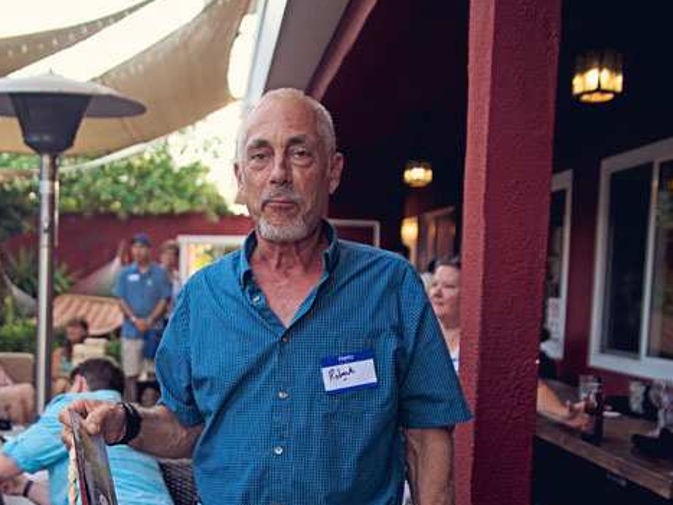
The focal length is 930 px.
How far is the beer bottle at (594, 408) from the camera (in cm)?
365.2
